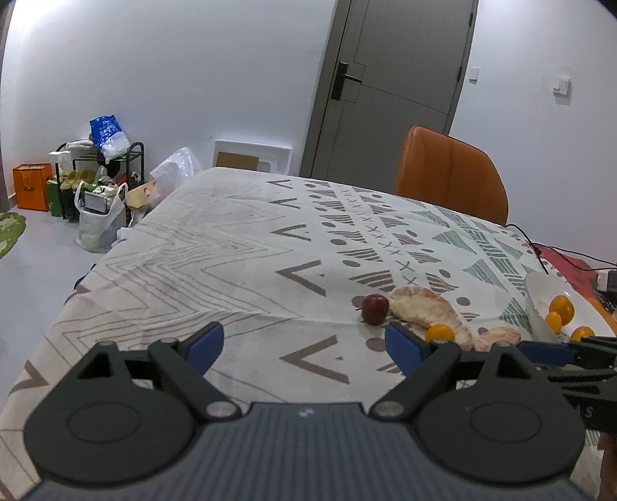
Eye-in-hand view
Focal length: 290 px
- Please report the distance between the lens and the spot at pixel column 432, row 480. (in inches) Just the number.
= 1.4
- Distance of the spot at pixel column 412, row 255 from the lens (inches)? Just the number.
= 12.8
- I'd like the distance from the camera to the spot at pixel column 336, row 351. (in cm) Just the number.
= 19.1
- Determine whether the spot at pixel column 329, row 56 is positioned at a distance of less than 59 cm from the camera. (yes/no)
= no
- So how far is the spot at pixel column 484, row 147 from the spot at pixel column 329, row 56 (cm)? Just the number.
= 99.3
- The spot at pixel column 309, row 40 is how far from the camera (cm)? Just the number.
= 125.8
